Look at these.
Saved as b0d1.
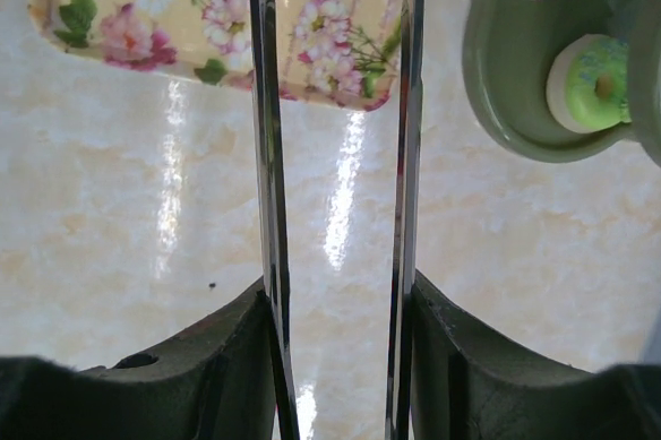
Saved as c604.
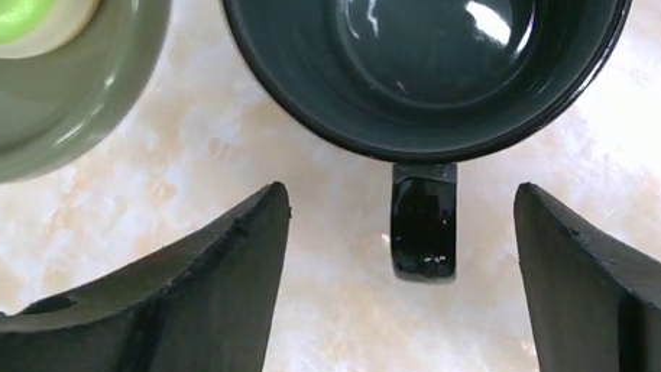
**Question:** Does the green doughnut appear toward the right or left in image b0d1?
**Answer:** right

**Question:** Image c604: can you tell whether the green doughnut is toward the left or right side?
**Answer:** left

